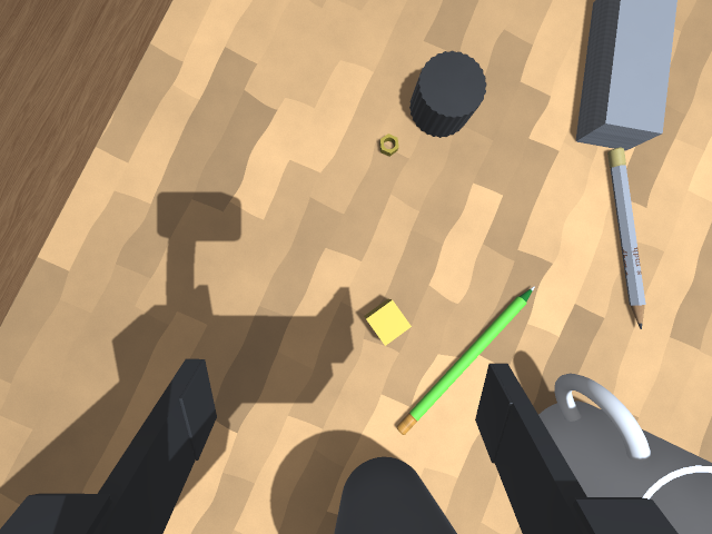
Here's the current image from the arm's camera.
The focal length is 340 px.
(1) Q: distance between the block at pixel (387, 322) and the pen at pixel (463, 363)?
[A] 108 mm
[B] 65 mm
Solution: B
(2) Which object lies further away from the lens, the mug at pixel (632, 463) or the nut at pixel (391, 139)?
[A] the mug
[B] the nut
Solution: B
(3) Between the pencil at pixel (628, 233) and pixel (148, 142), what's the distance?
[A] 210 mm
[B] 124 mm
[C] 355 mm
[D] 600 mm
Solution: C
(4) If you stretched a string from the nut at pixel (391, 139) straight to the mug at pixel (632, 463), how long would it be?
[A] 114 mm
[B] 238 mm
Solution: B
